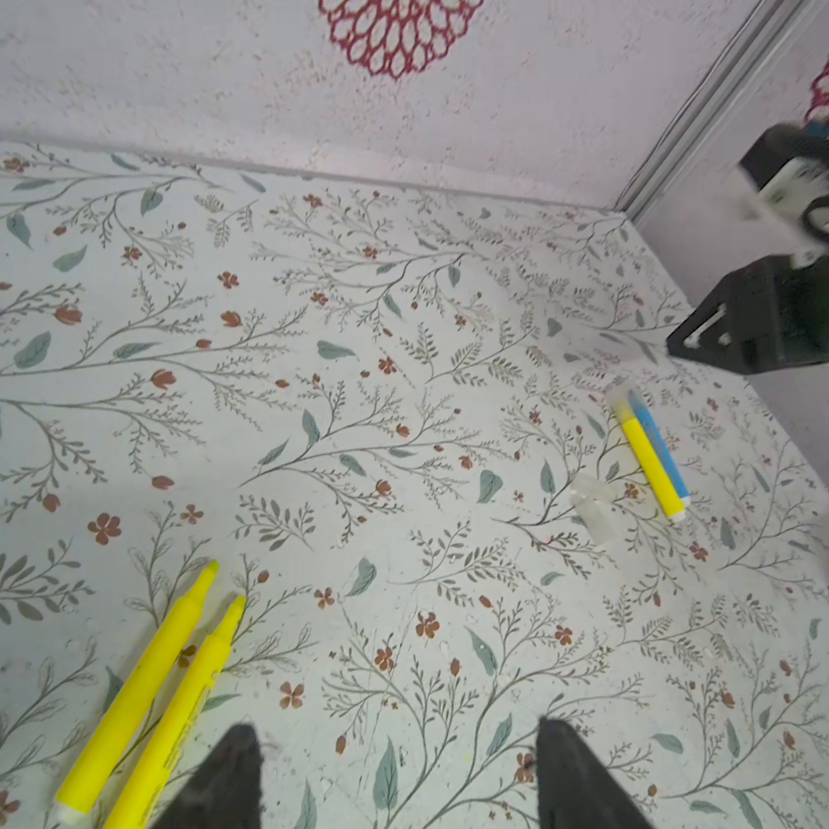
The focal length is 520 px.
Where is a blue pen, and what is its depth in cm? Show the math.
Pixel: (640, 408)
Edge pixels: (630, 390), (688, 500)
Span in the image = sqrt((688 - 630)**2 + (500 - 390)**2) = 124 px
True span ~ 11.0 cm
Depth = focal length * true span / span in the image = 520 * 11.0 / 124 = 46.1 cm
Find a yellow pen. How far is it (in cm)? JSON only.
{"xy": [158, 776], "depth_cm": 22.8}
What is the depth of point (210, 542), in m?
0.296
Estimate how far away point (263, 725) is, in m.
0.262
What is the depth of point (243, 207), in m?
0.435
